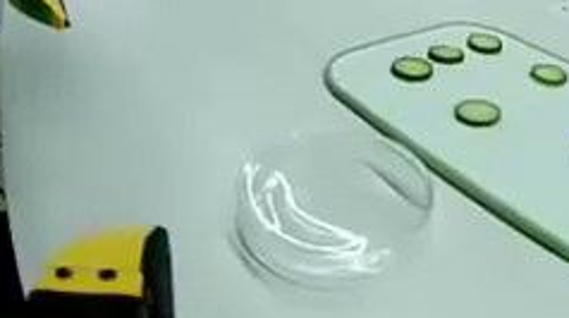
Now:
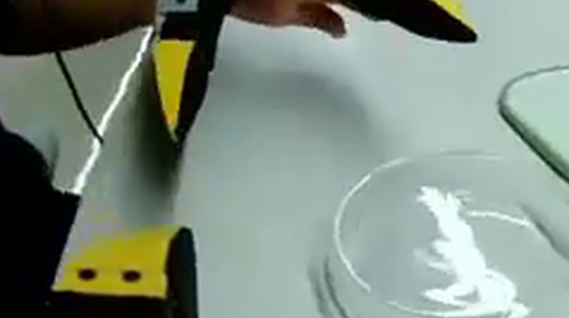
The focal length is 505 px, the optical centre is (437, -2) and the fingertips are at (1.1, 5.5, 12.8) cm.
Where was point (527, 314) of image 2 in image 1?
[389, 252]
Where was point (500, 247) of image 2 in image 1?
[360, 201]
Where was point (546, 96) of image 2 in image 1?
[362, 71]
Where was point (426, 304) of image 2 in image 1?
[319, 251]
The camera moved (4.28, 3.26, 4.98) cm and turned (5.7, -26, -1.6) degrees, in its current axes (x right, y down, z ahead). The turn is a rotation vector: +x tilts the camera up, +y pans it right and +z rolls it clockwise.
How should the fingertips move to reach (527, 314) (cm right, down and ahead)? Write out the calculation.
Same point in image 1: (389, 252)
Lens distortion: too large to triangulate
Depth by eye ≈ 15.5 cm
Right of the camera ≈ 3.3 cm
Down from the camera ≈ 11.5 cm
Offset = (right, down, depth) − fingertips = (3.3, 11.5, 15.5) − (1.1, 5.5, 12.8) = (2.2, 6.0, 2.7) cm
Would closing now pinch that exact spot? no
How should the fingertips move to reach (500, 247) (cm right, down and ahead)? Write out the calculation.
Same point in image 1: (360, 201)
Lens distortion: too large to triangulate
Depth by eye ≈ 19.2 cm
Right of the camera ≈ 2.7 cm
Down from the camera ≈ 10.4 cm
Offset = (right, down, depth) − fingertips = (2.7, 10.4, 19.2) − (1.1, 5.5, 12.8) = (1.6, 4.9, 6.4) cm
Would closing now pinch that exact spot? no
